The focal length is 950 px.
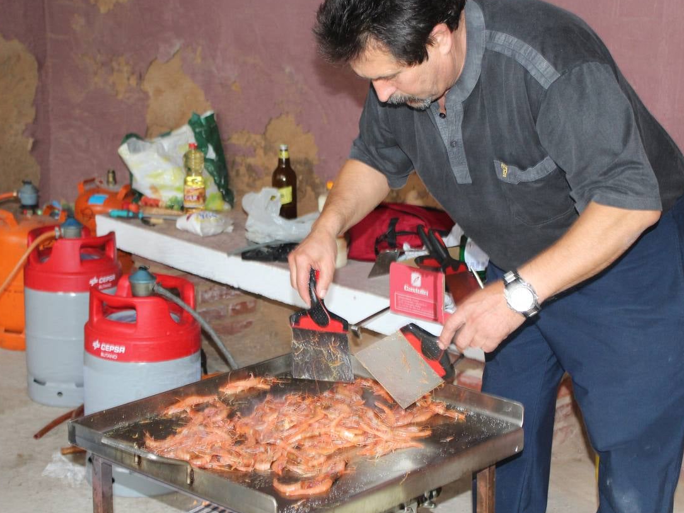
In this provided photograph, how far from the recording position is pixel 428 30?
80.5 inches

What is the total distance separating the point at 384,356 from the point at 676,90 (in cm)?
168

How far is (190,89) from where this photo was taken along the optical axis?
17.5ft

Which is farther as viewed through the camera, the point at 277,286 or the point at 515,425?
the point at 277,286

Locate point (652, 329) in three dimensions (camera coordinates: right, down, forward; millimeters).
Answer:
(759, 180, 2316)

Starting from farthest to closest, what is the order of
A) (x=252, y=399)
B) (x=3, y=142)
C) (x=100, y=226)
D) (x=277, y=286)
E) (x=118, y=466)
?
(x=3, y=142) → (x=100, y=226) → (x=277, y=286) → (x=252, y=399) → (x=118, y=466)

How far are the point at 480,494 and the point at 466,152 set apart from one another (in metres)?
0.85

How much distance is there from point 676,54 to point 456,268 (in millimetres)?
1054

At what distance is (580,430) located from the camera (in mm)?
3806

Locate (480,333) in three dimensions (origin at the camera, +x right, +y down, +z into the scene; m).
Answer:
(0.30, 0.17, 2.09)

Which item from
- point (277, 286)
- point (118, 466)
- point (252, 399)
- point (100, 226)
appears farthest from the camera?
point (100, 226)

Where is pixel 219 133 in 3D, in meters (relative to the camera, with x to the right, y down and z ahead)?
(-0.67, -0.67, 5.16)

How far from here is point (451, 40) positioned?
2122mm

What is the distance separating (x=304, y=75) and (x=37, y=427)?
208 centimetres

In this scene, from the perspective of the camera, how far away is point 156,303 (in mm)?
3268

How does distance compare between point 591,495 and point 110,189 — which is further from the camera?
point 110,189

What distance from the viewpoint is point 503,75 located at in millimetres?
2164

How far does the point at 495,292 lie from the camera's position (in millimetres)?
2076

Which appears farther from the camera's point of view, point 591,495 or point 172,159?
point 172,159

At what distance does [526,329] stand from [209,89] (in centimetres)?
312

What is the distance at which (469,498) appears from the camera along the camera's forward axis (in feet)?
11.7

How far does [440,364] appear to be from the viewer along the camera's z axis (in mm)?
2228

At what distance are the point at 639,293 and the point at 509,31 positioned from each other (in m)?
0.72
